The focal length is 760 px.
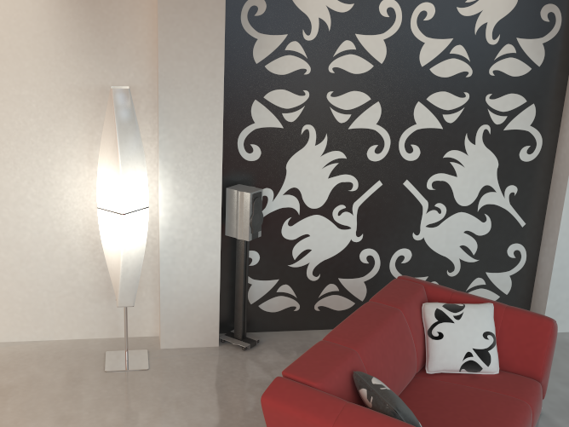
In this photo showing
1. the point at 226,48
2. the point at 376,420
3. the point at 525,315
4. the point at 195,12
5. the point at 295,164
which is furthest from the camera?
the point at 295,164

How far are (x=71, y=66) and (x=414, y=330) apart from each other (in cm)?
260

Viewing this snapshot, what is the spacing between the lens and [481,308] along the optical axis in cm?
424

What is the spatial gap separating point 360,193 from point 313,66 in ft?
3.06

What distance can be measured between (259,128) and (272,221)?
650 millimetres

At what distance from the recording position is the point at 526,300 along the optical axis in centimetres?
579

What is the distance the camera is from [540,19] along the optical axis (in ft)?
17.0

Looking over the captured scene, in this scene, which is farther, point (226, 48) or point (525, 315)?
point (226, 48)

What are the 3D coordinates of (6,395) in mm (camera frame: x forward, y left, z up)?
(4392, 1661, -1088)

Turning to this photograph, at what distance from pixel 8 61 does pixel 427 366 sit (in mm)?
3053

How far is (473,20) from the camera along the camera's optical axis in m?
5.08

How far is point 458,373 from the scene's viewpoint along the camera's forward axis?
164 inches

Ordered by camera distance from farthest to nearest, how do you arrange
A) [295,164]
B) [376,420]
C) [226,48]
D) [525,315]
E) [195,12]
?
[295,164]
[226,48]
[195,12]
[525,315]
[376,420]

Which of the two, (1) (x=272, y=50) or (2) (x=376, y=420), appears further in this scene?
(1) (x=272, y=50)

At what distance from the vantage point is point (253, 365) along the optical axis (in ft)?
16.2

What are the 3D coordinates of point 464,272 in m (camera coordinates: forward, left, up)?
(5.61, -1.32, -0.43)

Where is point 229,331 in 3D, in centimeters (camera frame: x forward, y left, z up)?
(531, 39, -84)

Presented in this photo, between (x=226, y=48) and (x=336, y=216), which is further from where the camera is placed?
(x=336, y=216)

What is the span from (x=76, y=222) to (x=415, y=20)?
8.44ft

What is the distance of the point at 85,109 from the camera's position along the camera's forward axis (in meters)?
4.74

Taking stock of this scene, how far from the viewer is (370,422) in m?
3.06

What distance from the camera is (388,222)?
5.38m

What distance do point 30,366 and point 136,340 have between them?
75 cm
